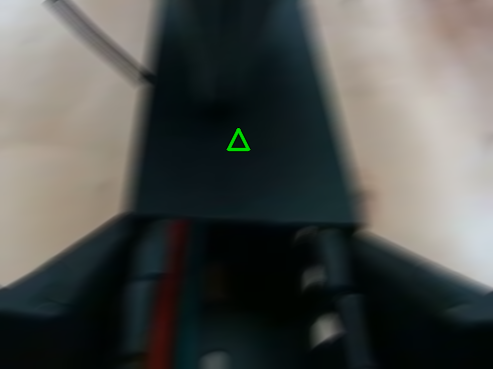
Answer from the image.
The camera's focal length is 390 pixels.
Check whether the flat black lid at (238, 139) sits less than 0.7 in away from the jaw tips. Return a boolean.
False
